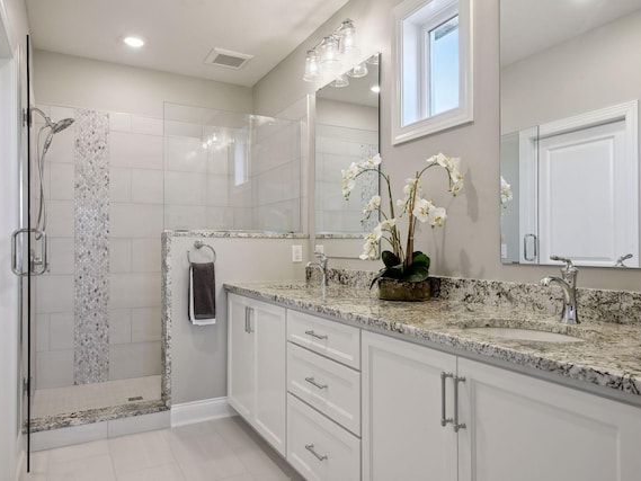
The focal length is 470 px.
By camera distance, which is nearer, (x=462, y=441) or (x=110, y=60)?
(x=462, y=441)

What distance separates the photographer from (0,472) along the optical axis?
199 cm

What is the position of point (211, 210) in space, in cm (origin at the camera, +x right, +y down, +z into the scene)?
(-71, -20, 308)

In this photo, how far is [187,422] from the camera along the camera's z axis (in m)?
2.87

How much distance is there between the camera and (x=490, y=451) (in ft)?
3.67

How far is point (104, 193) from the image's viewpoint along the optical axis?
12.1 ft

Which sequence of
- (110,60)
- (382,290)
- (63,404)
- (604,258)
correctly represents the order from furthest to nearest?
(110,60)
(63,404)
(382,290)
(604,258)

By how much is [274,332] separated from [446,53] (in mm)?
1556

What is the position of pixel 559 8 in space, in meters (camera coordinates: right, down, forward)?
(0.83, -0.81, 1.62)

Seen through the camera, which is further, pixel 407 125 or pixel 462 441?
pixel 407 125

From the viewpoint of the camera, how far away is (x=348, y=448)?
1.67m

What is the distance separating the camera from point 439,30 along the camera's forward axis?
222 centimetres

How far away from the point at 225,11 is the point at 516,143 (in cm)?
205

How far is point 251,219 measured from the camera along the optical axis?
3.19 meters

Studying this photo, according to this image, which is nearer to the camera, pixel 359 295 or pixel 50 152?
pixel 359 295

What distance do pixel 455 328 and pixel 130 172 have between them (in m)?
3.16

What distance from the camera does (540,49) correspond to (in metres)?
1.66

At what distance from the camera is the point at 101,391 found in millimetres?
3444

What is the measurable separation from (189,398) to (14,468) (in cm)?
96

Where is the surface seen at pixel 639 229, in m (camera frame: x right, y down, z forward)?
(0.95, -0.03, 1.37)

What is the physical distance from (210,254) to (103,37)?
1758 mm

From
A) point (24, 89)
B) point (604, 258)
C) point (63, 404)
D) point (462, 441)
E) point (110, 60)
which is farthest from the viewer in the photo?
point (110, 60)

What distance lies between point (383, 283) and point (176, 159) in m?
1.77
